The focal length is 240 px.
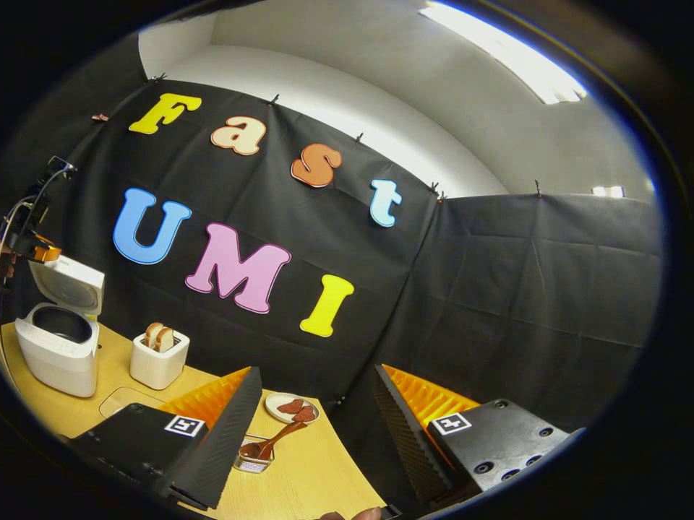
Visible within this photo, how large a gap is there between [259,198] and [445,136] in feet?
7.152

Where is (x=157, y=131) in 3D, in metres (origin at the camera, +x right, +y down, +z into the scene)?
(-0.846, -0.705, 0.626)

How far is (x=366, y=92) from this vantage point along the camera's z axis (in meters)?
1.446

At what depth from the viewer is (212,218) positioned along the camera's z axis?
80.5 cm

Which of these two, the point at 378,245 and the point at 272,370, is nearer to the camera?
the point at 272,370

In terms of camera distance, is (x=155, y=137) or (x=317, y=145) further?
(x=317, y=145)

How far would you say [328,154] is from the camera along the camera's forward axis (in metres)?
1.069

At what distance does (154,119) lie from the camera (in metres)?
0.600

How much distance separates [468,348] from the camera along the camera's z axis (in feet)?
2.563

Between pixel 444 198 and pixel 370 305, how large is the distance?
3.072 feet

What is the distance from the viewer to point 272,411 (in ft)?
1.855

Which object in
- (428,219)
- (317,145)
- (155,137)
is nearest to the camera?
(155,137)

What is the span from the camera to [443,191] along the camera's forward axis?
1.469 m

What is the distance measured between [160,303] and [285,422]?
0.700 meters

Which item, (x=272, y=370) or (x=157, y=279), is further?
(x=272, y=370)

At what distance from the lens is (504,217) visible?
95.1 centimetres

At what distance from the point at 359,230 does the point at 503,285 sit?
0.733 meters

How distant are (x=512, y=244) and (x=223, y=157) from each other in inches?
53.57

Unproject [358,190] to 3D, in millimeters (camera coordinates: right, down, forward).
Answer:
(67, -399, 1132)

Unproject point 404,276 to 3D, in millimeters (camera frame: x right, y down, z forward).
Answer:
(312, 102, 1228)

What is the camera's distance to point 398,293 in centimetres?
120.2

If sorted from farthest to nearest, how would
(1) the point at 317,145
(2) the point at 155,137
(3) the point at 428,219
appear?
(3) the point at 428,219, (1) the point at 317,145, (2) the point at 155,137

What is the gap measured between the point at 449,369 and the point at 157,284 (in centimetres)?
124.4
